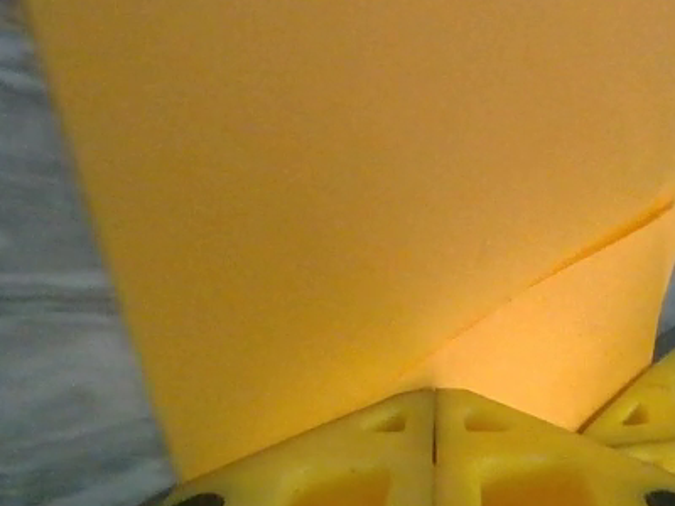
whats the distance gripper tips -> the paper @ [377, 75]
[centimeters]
5.2 cm
